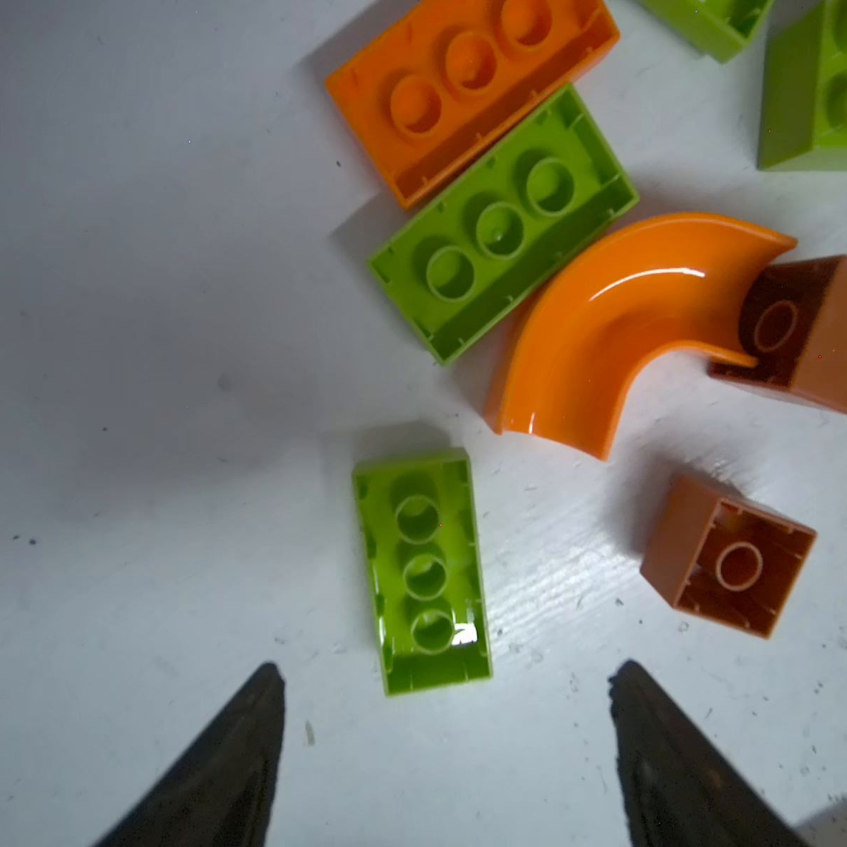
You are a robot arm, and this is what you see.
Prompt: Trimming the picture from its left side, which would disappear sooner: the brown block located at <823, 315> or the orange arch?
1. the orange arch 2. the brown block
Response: 1.

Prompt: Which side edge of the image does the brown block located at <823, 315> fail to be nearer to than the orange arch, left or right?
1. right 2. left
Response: 2.

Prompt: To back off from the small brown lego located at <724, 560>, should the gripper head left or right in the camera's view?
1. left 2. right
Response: 1.

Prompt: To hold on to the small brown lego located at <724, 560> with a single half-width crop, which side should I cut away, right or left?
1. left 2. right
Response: 1.

